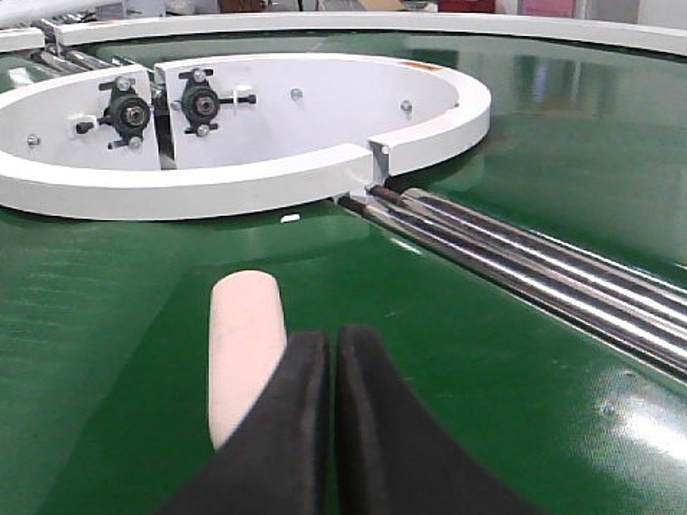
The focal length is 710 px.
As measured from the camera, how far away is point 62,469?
1.168ft

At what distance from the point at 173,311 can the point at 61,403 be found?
0.10 m

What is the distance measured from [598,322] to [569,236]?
0.14 m

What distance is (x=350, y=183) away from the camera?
2.156 feet

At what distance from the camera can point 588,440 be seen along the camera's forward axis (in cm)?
36.8

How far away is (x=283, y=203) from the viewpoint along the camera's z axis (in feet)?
2.06

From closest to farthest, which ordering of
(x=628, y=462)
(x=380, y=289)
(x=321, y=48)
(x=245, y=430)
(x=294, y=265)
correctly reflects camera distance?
(x=245, y=430) → (x=628, y=462) → (x=380, y=289) → (x=294, y=265) → (x=321, y=48)

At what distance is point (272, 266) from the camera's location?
544mm

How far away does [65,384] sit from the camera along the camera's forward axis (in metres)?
0.42

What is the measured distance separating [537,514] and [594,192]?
2.138 feet

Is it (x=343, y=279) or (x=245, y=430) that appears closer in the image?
(x=245, y=430)

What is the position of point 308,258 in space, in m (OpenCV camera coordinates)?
(-0.027, 0.001, 0.555)

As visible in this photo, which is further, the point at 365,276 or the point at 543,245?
the point at 543,245

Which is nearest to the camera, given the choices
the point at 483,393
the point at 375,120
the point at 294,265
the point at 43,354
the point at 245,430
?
the point at 245,430

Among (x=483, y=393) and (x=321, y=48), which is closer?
(x=483, y=393)

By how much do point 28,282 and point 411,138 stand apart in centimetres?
37.1

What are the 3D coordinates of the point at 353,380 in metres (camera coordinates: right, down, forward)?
(0.001, 0.017, 0.101)

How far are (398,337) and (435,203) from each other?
0.752 ft

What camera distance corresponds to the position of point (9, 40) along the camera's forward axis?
139.6 cm

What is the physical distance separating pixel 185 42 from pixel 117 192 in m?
1.02

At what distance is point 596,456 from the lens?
0.36 m

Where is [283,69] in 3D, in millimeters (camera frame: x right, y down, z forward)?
(-97, -302, 1122)

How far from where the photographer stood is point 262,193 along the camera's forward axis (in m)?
0.62
